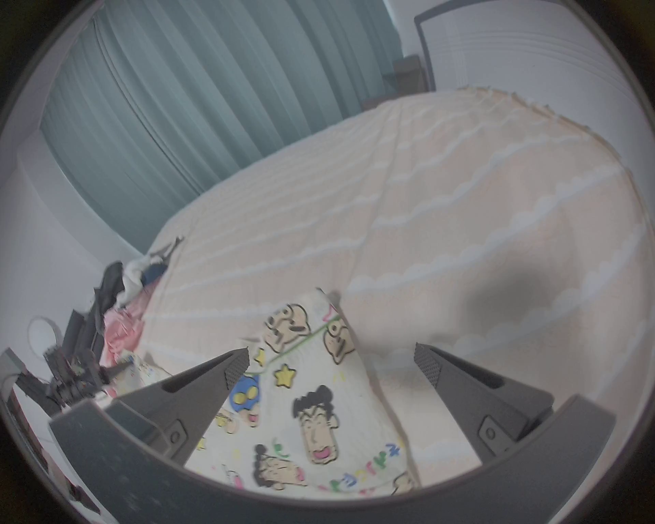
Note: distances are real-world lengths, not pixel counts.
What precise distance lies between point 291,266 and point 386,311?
146mm

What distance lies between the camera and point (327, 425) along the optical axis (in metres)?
0.108

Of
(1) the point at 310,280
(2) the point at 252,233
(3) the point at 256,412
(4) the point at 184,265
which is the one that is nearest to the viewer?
(3) the point at 256,412

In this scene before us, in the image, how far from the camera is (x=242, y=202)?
1.718 feet

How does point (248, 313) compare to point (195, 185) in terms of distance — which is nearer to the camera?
point (248, 313)

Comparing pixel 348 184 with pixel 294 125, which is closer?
pixel 348 184

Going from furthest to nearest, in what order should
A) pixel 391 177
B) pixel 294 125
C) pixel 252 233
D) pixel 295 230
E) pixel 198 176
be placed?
pixel 198 176 → pixel 294 125 → pixel 252 233 → pixel 295 230 → pixel 391 177

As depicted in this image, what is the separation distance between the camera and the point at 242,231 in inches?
15.32

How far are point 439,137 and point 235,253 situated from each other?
1.398 ft

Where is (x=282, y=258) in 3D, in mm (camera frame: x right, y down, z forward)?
(-70, -5, 269)

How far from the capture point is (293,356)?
155 mm

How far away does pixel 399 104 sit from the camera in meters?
0.330

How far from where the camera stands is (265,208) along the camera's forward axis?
413mm

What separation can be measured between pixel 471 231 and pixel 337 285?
153 millimetres

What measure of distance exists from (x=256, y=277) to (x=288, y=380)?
0.168 m

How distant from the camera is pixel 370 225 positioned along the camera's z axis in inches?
8.89

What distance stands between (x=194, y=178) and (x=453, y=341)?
1722mm

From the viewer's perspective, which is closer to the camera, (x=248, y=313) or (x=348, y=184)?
(x=248, y=313)

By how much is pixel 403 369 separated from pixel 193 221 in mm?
900

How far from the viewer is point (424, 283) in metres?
0.152

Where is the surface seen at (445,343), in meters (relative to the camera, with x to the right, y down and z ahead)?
(0.094, 0.065, 0.118)

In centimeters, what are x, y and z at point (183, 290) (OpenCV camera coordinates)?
(-34.3, 6.9, 34.7)

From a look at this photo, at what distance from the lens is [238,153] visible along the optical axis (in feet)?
3.476
